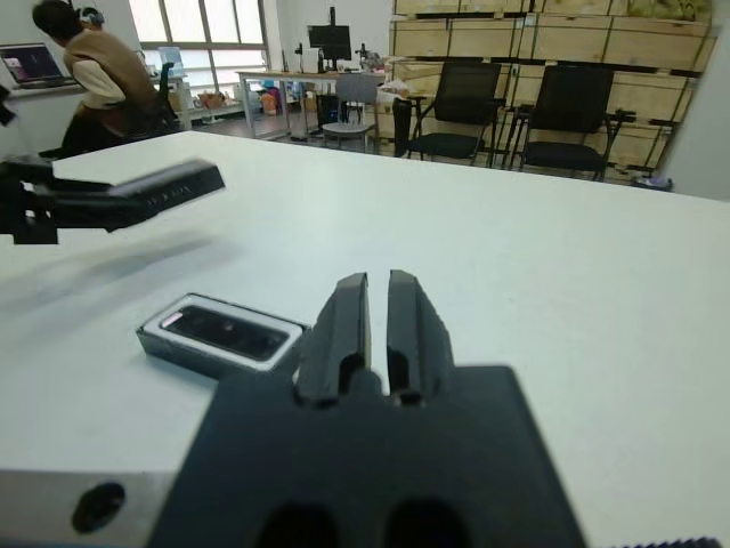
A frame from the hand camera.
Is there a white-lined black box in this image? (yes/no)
Yes.

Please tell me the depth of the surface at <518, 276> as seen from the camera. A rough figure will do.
~0.3 meters.

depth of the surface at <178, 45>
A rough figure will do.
~3.7 meters.

